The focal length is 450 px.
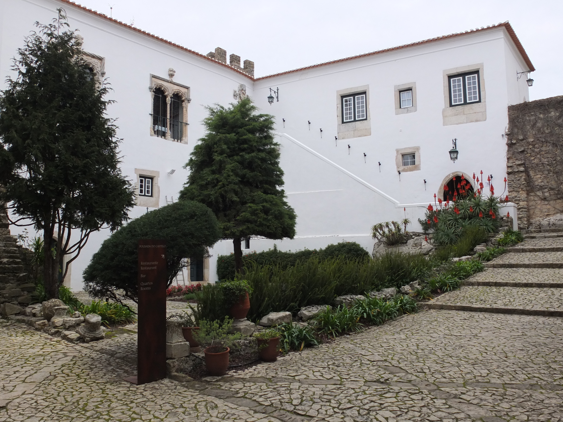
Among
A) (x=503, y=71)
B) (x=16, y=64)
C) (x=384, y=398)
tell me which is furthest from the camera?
(x=503, y=71)

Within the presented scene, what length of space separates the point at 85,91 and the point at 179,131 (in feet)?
29.5

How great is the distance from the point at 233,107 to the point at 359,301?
529cm

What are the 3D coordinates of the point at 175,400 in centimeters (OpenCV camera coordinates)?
(-95, 170, 396)

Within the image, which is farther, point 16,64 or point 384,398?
point 16,64

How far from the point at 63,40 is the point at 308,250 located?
9.51m

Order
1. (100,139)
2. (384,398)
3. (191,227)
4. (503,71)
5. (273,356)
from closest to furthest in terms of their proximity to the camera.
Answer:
(384,398), (273,356), (191,227), (100,139), (503,71)

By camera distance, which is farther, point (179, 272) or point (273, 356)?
point (179, 272)

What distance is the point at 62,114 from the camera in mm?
7286

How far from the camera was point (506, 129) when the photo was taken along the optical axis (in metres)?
15.3

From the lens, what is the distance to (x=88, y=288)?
20.8 feet

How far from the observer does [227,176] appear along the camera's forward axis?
9182 millimetres

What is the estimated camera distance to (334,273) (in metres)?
7.79

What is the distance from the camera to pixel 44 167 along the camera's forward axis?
7.17 meters

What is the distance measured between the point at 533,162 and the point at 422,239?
5043 millimetres

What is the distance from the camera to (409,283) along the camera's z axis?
9.17 metres

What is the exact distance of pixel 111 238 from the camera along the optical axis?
6.36m

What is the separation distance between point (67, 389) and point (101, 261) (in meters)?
2.12

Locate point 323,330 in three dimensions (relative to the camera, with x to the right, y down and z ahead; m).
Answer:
(0.59, 1.67, 6.25)

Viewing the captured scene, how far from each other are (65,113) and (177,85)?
9502 mm

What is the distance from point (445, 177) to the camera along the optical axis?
15.9 metres

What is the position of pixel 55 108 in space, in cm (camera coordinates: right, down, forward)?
(-387, -175, 752)

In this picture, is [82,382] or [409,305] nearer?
[82,382]
